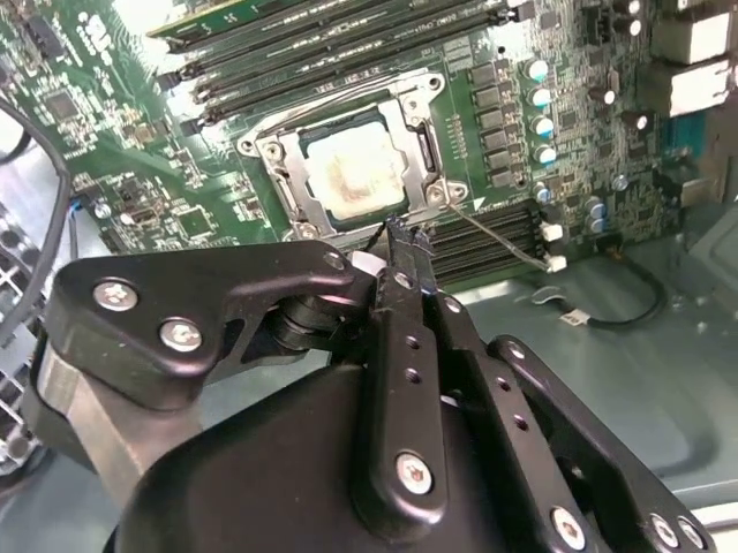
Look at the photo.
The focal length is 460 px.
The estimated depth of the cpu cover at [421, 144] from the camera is 21.9 cm.
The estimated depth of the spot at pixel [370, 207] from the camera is 23.4 cm.
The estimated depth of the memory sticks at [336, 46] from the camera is 19.8 cm.
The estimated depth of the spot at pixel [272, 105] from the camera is 21.2 cm.
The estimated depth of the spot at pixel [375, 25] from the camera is 19.4 cm.
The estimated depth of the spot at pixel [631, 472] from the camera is 8.9 cm.
